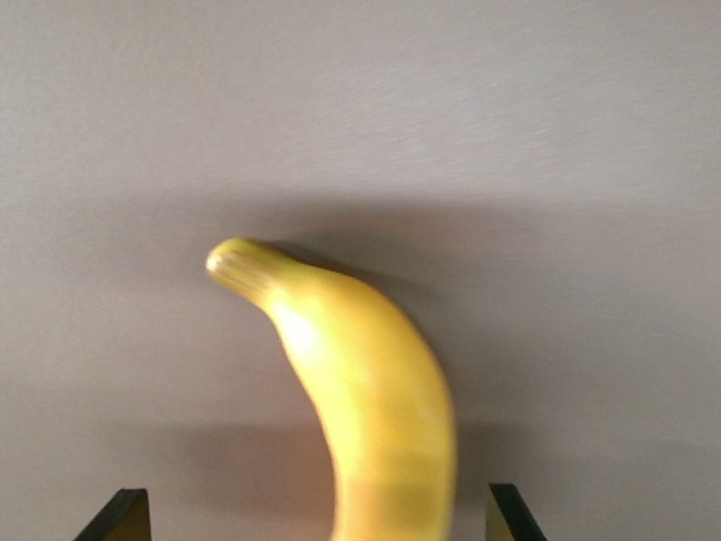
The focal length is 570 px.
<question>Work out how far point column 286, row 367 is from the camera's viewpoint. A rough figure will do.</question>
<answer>Depth: 20cm.</answer>
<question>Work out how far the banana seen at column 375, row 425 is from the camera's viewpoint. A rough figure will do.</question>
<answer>Depth: 17cm.</answer>
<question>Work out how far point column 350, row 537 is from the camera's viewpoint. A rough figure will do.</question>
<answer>Depth: 17cm.</answer>
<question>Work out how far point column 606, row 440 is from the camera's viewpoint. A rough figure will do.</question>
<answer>Depth: 19cm.</answer>
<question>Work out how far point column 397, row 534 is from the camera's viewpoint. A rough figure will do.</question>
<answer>Depth: 17cm.</answer>
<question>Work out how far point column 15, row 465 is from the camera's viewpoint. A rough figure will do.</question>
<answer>Depth: 21cm.</answer>
